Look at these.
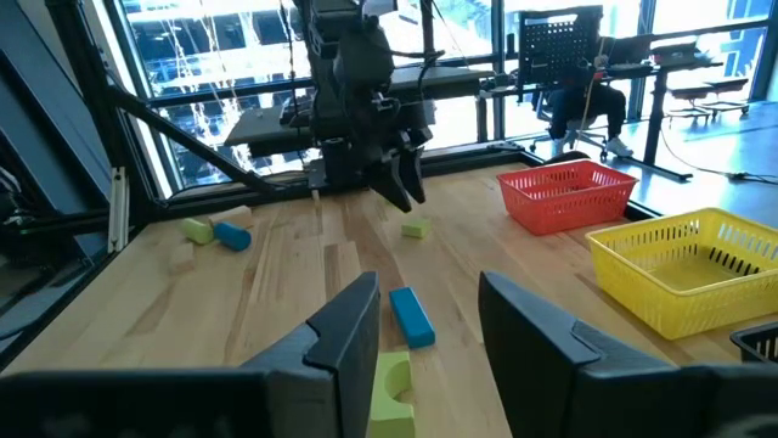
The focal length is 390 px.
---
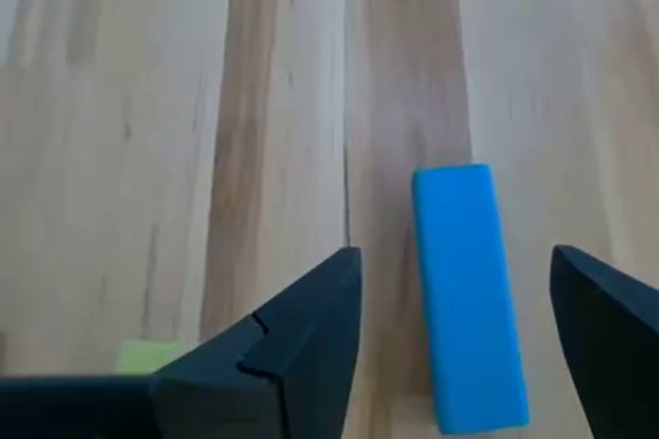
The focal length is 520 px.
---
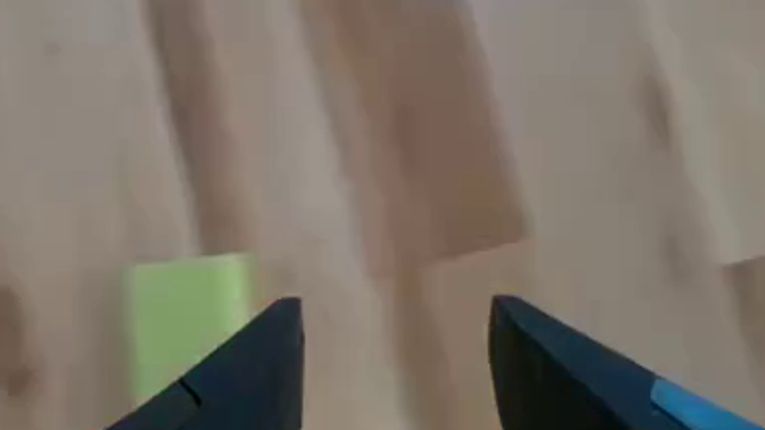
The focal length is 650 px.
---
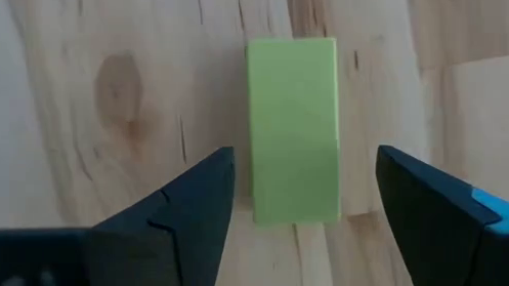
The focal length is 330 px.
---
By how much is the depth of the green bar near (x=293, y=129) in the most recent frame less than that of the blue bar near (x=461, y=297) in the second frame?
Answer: 3.8 cm
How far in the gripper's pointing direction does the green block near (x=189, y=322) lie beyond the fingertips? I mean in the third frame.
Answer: approximately 5.0 cm
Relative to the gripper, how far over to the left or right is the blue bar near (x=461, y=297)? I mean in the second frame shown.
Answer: 0.4 cm to the right
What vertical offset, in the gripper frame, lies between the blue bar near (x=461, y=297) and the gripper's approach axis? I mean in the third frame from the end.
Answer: 2.7 cm down
